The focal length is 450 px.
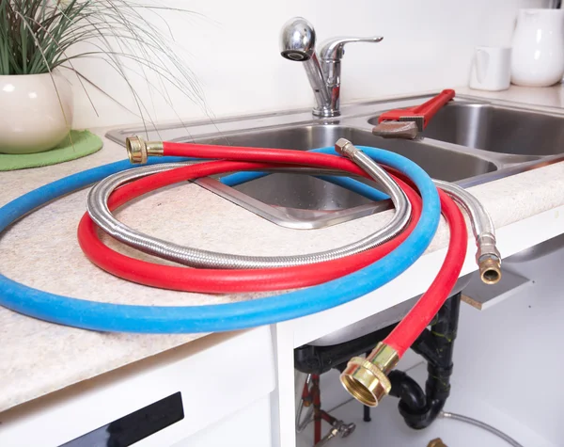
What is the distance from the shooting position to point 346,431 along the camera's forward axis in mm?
1339

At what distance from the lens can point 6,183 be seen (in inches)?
26.0

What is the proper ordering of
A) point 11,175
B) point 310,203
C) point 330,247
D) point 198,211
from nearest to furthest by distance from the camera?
point 330,247 < point 198,211 < point 11,175 < point 310,203

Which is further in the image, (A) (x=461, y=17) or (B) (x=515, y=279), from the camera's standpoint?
(A) (x=461, y=17)

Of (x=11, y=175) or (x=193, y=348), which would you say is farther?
(x=11, y=175)

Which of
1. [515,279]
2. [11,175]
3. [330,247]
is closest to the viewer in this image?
[330,247]

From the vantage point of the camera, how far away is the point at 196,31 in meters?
1.04

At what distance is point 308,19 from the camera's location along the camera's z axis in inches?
46.8

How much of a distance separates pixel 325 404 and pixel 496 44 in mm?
1401

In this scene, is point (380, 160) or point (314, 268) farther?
point (380, 160)

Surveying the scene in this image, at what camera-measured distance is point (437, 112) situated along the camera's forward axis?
1238 millimetres

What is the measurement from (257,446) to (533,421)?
1211mm

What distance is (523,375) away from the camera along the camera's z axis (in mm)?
1354

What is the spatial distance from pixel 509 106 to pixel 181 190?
38.2 inches

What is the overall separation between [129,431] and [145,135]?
2.26 ft

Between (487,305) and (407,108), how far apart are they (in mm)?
536

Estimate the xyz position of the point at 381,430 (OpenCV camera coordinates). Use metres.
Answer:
(0.30, 0.63, 1.39)

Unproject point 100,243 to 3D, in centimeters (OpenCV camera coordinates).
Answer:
(-17, 2, 44)

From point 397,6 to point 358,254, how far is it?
3.83 feet

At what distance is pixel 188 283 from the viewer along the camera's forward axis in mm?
376

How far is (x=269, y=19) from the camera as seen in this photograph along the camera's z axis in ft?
3.69

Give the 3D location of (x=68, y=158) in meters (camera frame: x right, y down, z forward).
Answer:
(-0.36, -0.11, 0.76)

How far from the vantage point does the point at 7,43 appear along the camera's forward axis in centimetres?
67
